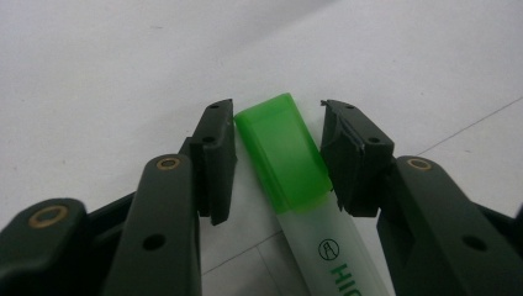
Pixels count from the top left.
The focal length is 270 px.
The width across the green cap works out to 2.3 centimetres.
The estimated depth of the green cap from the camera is 9.5 centimetres.
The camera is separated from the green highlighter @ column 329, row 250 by 9.1 centimetres.
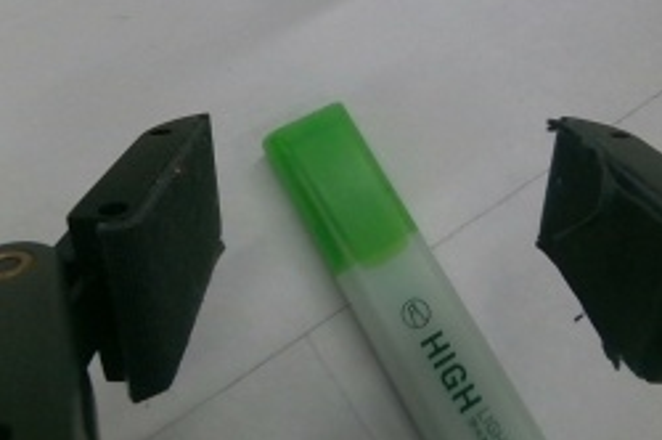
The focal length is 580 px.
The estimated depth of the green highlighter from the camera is 13.2 centimetres.
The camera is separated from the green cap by 13.9 centimetres.
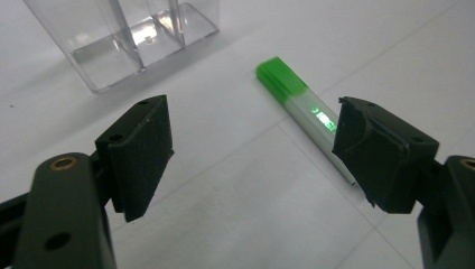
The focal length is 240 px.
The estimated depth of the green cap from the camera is 18.6 centimetres.
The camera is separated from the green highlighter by 17.2 centimetres.
